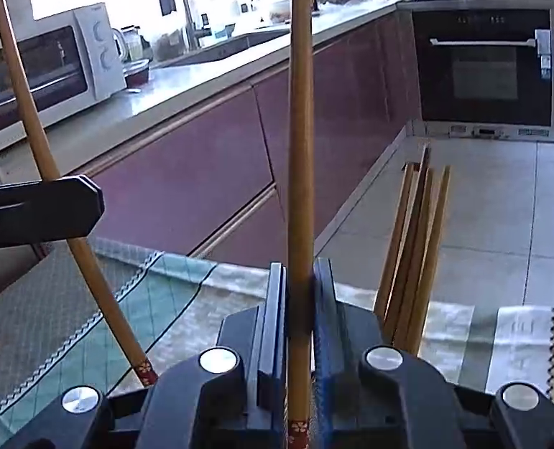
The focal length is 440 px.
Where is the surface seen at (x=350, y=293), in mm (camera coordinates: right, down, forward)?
(68, 66, 408)

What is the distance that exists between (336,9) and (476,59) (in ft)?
2.571

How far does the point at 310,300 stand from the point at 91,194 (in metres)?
0.071

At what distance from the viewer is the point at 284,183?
137.5cm

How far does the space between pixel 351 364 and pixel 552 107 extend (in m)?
2.400

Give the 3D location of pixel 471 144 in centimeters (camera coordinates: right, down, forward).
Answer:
(105.8, -41.6, 220.6)

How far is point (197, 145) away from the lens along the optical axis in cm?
102.6

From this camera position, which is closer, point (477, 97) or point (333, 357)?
point (333, 357)

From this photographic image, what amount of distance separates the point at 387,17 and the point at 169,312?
208.0 centimetres

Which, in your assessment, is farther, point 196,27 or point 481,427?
point 196,27

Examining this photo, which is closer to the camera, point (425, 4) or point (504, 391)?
point (504, 391)

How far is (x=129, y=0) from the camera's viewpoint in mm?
1534

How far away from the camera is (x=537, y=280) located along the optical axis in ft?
4.246

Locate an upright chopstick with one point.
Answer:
(301,117)

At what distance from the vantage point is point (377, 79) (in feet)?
6.518

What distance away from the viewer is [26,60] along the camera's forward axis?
803 mm

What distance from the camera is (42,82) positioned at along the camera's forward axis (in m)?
0.850

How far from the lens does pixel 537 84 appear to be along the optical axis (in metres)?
1.907
